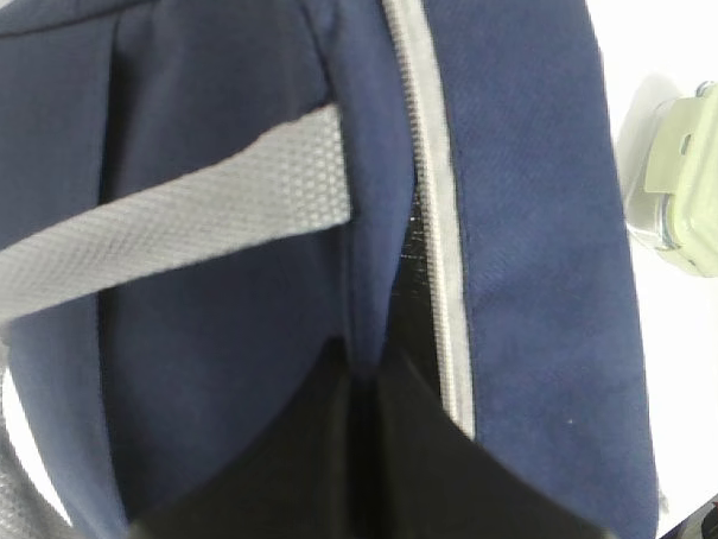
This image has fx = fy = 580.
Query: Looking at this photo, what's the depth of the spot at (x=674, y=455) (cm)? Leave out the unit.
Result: 52.9
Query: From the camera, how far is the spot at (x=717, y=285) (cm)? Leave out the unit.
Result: 54.6
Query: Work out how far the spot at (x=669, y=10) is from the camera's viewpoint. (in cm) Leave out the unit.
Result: 48.7
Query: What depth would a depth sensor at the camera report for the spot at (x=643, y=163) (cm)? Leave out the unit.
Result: 47.6
